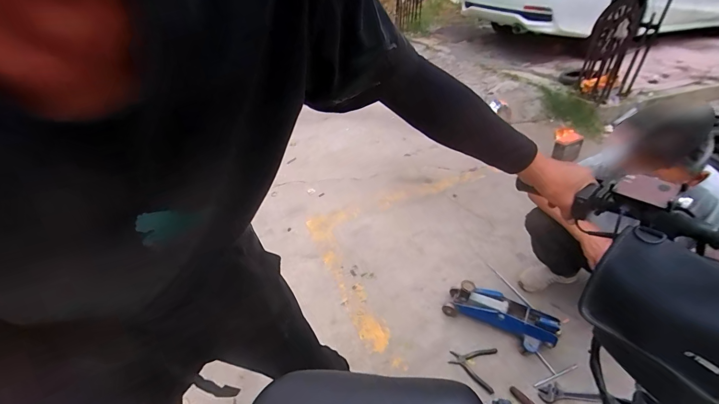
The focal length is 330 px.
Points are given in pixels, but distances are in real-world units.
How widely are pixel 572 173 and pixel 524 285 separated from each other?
1097mm

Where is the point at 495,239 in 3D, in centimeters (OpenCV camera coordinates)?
(70.0, 19.3, 170.0)

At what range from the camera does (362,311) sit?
4.606 ft

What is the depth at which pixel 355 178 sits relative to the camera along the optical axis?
222.1cm

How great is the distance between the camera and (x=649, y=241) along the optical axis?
457 millimetres

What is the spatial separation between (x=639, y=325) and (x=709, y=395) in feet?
0.33

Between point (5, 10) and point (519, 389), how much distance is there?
4.720 ft

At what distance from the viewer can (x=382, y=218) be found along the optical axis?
1.89 meters

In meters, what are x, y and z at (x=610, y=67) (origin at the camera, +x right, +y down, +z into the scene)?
(1.568, -0.843, 2.069)

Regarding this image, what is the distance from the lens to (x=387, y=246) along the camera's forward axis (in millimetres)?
1717

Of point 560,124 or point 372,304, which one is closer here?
point 372,304

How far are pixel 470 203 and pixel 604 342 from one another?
145.0 centimetres

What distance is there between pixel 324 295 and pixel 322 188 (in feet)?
2.73

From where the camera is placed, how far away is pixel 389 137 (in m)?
2.56

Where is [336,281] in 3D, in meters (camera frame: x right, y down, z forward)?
(-0.105, 0.368, 1.529)

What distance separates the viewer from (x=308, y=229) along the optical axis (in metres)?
1.84

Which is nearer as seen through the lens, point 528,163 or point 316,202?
point 528,163

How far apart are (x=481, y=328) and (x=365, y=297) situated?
19.30 inches

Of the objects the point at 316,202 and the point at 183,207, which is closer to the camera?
the point at 183,207

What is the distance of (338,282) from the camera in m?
1.53

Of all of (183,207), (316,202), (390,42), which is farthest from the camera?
(316,202)

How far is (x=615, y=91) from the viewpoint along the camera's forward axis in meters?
2.27

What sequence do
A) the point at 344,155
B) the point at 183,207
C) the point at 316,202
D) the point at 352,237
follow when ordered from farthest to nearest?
the point at 344,155 → the point at 316,202 → the point at 352,237 → the point at 183,207
